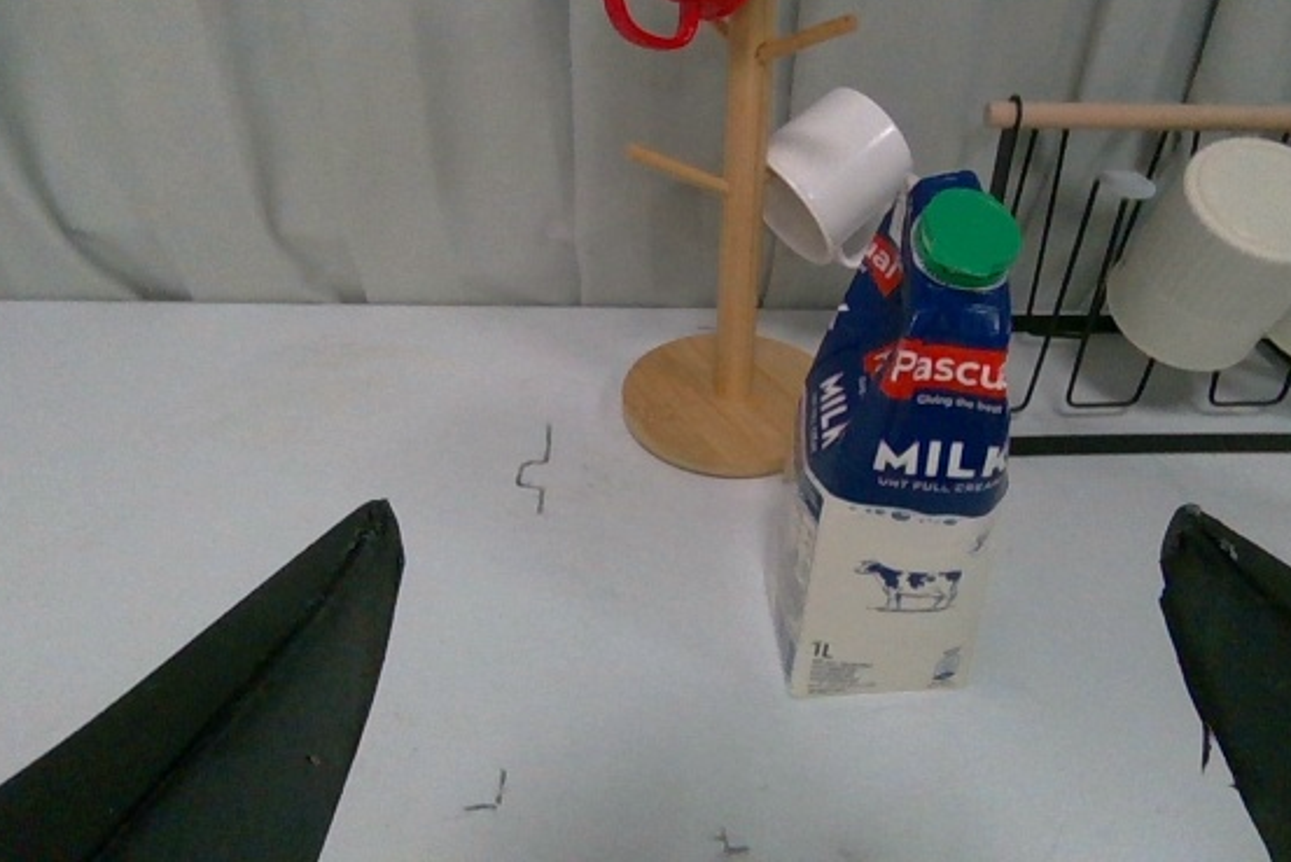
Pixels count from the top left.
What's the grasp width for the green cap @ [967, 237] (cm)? 3.0 centimetres
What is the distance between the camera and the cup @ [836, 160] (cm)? 46.9 centimetres
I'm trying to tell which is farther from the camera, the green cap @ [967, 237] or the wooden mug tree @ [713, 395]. The wooden mug tree
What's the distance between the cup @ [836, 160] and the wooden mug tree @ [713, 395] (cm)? 15.4 centimetres
